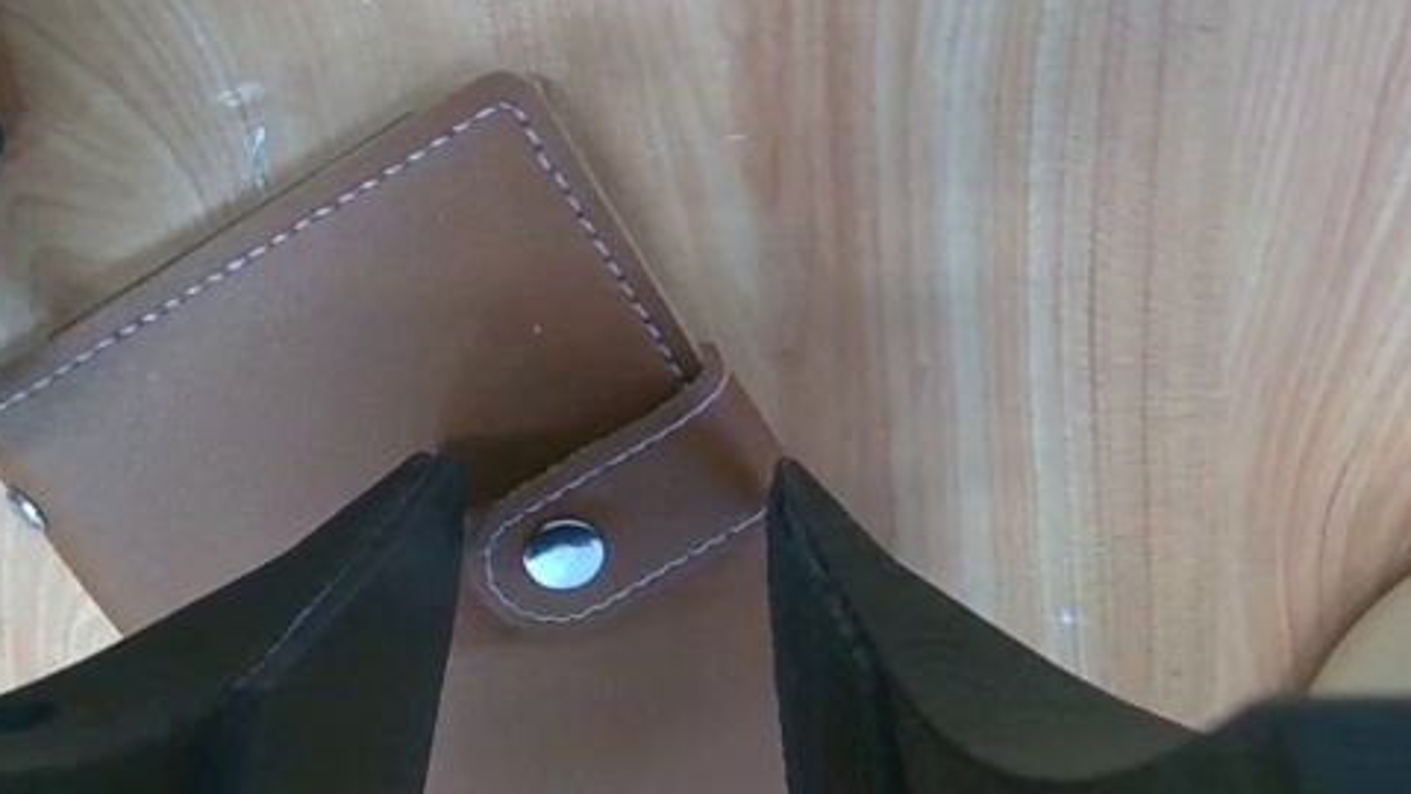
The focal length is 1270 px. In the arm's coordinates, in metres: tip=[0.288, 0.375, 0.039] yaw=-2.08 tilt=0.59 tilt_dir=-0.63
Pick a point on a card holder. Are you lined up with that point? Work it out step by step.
Card holder: pixel (418, 310)
Where the gripper would land: (602, 476)
Error right in the image ≈ -0.022 m
Error up in the image ≈ 0.019 m
Image right, in the arm's axes = (cos(yaw), sin(yaw)) = (cos(-2.08), sin(-2.08)) = (-0.487, -0.873)
Image up, in the arm's axes = (-sin(yaw), cos(yaw)) = (0.873, -0.487)
Move = error right × image right + error up × image up = -0.022 × (-0.487, -0.873) + 0.019 × (0.873, -0.487) = (0.027, 0.010) m
New position = tip + move = (0.288, 0.375) + (0.027, 0.010) = (0.315, 0.385) m
Distance to move = √(0.027² + 0.010²) = 0.029 m
Lined up (within 0.02 m)? 0.029 ≥ 0.02, so no
